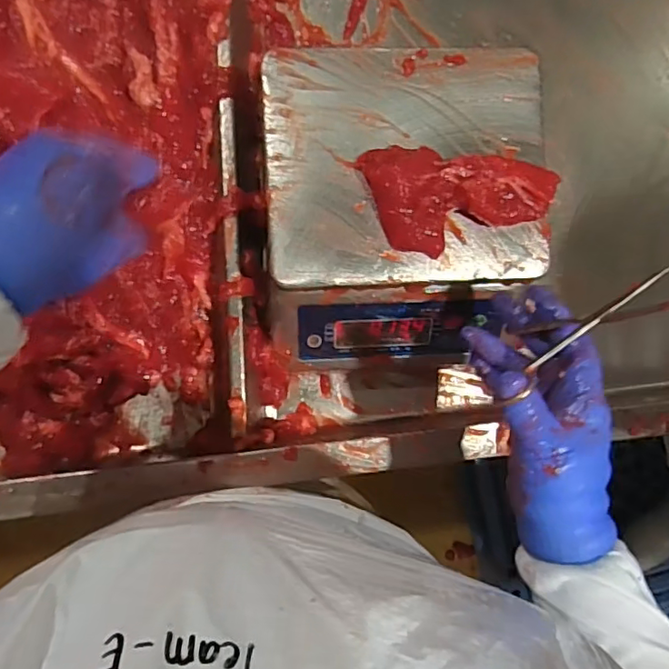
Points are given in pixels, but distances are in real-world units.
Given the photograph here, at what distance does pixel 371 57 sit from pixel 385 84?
0.024m

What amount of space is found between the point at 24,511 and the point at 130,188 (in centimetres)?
31.8

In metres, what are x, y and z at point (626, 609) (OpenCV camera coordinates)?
(0.183, 0.172, 0.342)

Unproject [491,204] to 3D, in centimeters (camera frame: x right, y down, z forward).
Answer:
(11.9, -9.8, 41.5)

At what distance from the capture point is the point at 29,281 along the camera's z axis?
0.934 ft

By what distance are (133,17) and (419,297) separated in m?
0.359

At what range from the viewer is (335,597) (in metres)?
0.220

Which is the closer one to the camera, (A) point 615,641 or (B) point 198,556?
(B) point 198,556

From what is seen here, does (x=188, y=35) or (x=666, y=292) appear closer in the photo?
(x=188, y=35)

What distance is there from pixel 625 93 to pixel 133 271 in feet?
1.746

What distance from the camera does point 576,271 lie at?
1.834 ft

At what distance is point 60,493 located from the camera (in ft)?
1.609

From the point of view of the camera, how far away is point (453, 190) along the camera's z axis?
41.7cm

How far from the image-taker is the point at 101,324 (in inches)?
20.00

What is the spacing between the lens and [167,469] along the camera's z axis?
1.611ft

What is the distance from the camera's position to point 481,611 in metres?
0.243

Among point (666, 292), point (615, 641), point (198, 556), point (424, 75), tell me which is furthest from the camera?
point (666, 292)

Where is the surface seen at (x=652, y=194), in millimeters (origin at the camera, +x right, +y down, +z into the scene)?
(335, -147, 576)

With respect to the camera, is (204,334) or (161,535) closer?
(161,535)

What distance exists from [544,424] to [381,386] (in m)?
0.214

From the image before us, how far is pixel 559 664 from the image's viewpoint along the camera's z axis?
22.5cm

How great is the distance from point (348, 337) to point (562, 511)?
22.3 cm

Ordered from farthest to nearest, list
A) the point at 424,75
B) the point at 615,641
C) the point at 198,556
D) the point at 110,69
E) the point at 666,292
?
the point at 666,292
the point at 110,69
the point at 424,75
the point at 615,641
the point at 198,556
